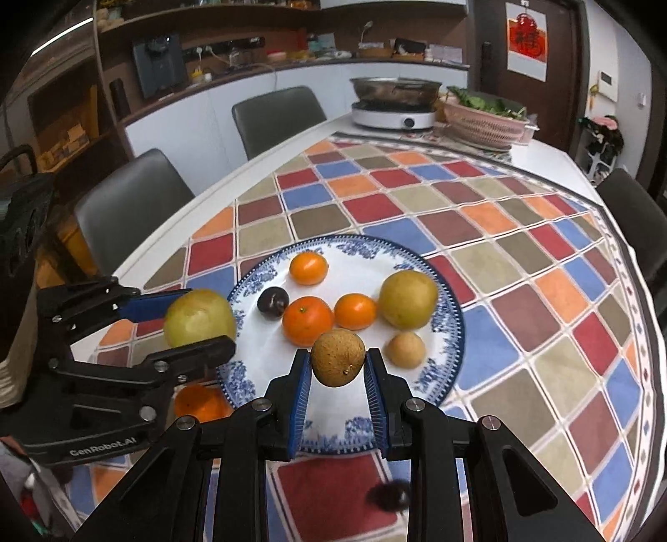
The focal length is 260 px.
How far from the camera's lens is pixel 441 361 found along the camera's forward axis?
17.8cm

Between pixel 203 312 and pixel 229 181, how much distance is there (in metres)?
0.431

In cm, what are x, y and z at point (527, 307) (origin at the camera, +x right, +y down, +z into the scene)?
(19.4, 2.1, 21.0)

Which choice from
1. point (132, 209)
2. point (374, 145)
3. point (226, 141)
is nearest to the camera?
point (374, 145)

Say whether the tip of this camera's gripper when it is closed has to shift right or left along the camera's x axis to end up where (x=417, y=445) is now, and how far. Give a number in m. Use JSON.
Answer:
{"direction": "right", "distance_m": 0.021}

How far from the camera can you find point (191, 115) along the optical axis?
0.713m

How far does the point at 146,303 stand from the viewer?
132 millimetres

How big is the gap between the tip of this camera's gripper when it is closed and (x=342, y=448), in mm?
70

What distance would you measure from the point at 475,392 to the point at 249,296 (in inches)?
8.63

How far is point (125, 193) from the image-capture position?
0.539m

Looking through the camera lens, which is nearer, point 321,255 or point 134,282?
point 321,255

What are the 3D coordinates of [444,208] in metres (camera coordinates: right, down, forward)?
(0.150, -0.111, 0.327)

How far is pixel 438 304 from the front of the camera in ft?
0.694

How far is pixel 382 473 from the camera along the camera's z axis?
0.458 feet

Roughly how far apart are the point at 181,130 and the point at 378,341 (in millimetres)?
1023

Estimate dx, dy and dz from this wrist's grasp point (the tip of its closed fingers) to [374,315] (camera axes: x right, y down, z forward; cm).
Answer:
(2.8, -1.4, 7.4)

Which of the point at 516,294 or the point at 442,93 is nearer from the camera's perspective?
the point at 516,294

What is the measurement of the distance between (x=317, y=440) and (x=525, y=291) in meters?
0.248

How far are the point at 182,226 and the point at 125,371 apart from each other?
0.363 metres

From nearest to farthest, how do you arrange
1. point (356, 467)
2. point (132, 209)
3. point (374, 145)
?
point (356, 467) → point (374, 145) → point (132, 209)

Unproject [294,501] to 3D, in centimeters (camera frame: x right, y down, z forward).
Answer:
(-2.9, 14.7, 13.0)

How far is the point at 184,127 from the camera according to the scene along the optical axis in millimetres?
711

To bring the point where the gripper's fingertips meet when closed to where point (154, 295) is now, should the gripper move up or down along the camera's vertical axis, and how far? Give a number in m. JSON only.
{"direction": "up", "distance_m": 0.031}

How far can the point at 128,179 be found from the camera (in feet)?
1.760

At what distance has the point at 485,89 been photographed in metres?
1.296

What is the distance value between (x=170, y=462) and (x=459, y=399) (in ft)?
0.614

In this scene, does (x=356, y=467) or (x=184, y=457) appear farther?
(x=356, y=467)
